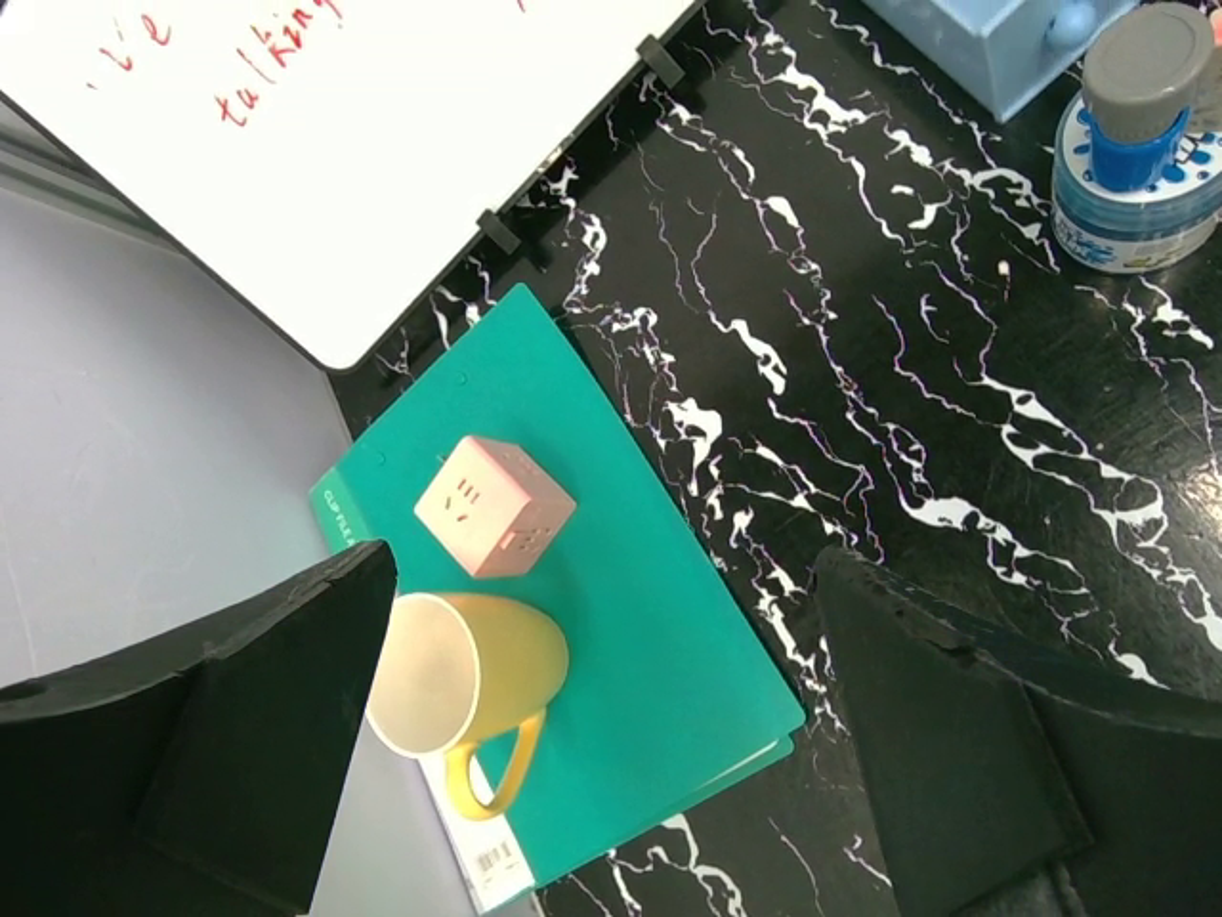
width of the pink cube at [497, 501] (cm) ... 8.0
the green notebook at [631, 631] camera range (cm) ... 43.1
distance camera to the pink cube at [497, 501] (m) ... 0.418
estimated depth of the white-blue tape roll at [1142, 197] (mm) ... 274
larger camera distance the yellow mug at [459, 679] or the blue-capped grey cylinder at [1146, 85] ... yellow mug
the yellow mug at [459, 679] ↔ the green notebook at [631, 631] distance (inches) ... 4.0
